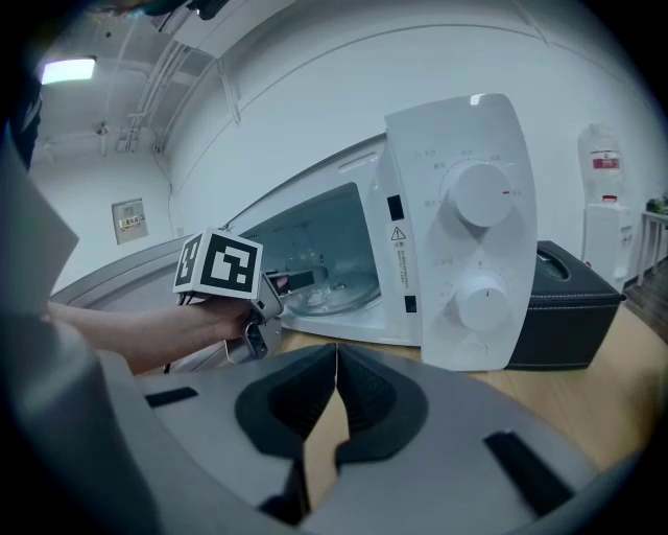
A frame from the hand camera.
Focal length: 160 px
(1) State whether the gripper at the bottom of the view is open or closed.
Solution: The gripper appears closed, with the tips of its fingers together.
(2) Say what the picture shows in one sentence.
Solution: The picture is a wide-angle view from a gripper facing an open white microwave, while a person's hand holds another gripper device at the microwave's opening.
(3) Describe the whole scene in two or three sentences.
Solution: A white microwave with two dials stands open on a light wooden surface, with a black box beside it. On the left, a person's arm reaches toward the microwave with a handheld gripper that carries a cube printed with black-and-white markers. White walls, ceiling pipes and a water dispenser with a bottle on top are visible in the background.
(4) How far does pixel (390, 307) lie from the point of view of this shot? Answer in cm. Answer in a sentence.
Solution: It's roughly 18.0 centimetres from the lens.
